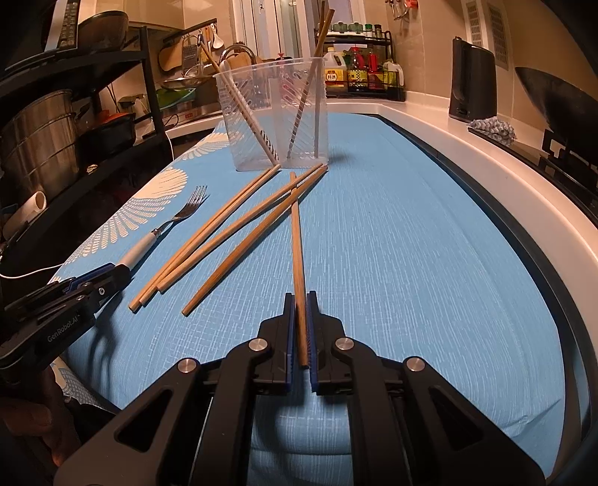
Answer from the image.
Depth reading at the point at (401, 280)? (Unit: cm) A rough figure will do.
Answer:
14
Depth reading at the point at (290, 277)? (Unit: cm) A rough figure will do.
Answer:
15
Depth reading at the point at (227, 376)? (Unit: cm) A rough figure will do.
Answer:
6
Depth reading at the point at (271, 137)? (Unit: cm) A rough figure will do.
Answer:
29
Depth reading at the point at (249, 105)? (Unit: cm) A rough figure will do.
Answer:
26
